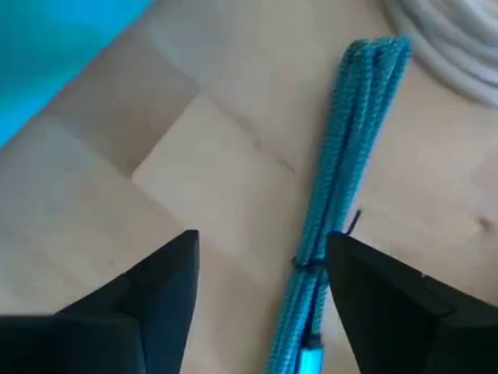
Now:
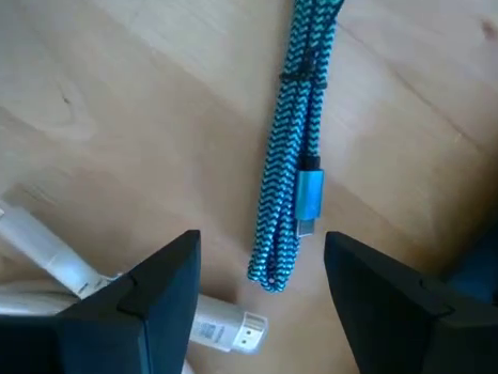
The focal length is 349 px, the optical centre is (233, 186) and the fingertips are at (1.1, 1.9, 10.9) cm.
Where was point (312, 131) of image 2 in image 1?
[315, 317]
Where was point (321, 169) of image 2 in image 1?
[321, 347]
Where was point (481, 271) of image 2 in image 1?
out of view
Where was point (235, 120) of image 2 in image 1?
[252, 292]
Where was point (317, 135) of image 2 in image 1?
[320, 319]
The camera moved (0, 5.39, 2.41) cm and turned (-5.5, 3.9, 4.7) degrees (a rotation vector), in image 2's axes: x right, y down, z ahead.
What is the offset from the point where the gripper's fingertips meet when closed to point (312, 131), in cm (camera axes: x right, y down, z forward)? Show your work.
In image 1: (315, 317)
Lens distortion: small
With the camera's turn undone = (315, 317) rotated by (5.5, -3.9, -4.7) degrees = (297, 273)
Shift in y = 273 - 131 = 142 px
Pixels from centre = 273 - 186 = 87 px
Depth = (focal length * move down - pixels from centre * move ahead) / shift = (349 * 5.39 - 87 * 2.41) / 142 = (1881.11 - 209.67) / 142 = 1671.44 / 142 = 11.8 cm
Right of the camera = (x - centre x) * depth / focal length = (312 - 233) * 11.8 / 349 = 2.7 cm
Down from the camera = (y - centre y) * depth / focal length = (131 - 186) * 11.8 / 349 = -1.9 cm
From the fingertips = (right, down, depth) - fingertips = (2.7, -1.9, 11.8) - (1.1, 1.9, 10.9) = (1.6, -3.8, 0.9) cm
Is that point where the fingertips would close? no
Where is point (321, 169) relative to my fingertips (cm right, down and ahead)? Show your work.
In image 1: (321, 347)
Lens distortion: small
With the camera's turn undone = (321, 347) rotated by (5.5, -3.9, -4.7) degrees = (304, 300)
Shift in y = 300 - 169 = 131 px
Pixels from centre = 300 - 186 = 114 px
Depth = (focal length * move down - pixels from centre * move ahead) / shift = (349 * 5.39 - 114 * 2.41) / 131 = (1881.11 - 274.74) / 131 = 1606.37 / 131 = 12.3 cm
Right of the camera = (x - centre x) * depth / focal length = (321 - 233) * 12.3 / 349 = 3.1 cm
Down from the camera = (y - centre y) * depth / focal length = (169 - 186) * 12.3 / 349 = -0.6 cm
From the fingertips = (right, down, depth) - fingertips = (3.1, -0.6, 12.3) - (1.1, 1.9, 10.9) = (2.0, -2.5, 1.4) cm
Is that point where the fingertips would close? no
